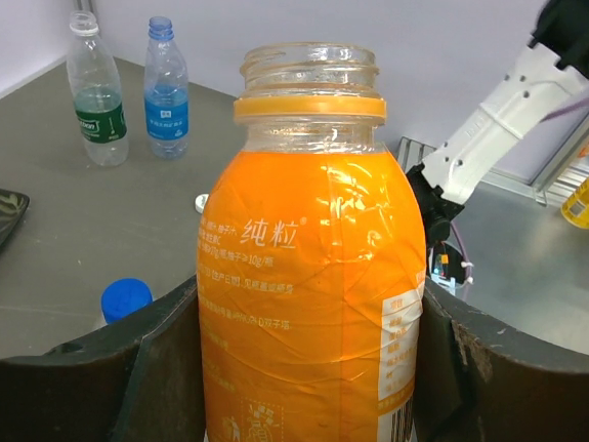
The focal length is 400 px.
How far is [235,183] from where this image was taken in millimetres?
96

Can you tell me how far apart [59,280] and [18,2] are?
1.811 feet

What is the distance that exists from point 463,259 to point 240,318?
61.6cm

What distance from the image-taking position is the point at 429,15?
26.51 inches

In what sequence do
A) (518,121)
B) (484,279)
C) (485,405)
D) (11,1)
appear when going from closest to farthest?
(485,405) → (518,121) → (484,279) → (11,1)

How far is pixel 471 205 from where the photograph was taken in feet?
2.443

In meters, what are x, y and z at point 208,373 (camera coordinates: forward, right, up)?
(0.042, -0.009, -0.016)

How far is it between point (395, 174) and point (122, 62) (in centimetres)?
92.5

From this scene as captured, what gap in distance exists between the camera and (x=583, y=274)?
0.672 m

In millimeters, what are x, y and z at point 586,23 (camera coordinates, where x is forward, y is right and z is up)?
(373, 281, 191)

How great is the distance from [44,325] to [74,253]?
0.339ft

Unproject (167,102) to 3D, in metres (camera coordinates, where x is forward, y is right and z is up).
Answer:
(0.602, -0.190, 0.177)

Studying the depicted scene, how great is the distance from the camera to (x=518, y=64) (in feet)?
1.417

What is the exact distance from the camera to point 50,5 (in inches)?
31.08

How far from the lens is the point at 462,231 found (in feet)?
2.282

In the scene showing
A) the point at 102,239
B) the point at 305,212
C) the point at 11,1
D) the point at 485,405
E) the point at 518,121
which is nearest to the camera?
the point at 485,405

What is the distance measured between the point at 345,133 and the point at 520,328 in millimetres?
605

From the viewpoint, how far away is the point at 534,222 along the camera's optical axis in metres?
0.746

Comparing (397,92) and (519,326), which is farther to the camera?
(397,92)

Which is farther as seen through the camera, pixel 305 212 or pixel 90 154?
pixel 90 154

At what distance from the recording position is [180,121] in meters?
0.637

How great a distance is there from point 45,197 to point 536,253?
79.9 cm

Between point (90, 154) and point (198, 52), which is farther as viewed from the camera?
point (198, 52)
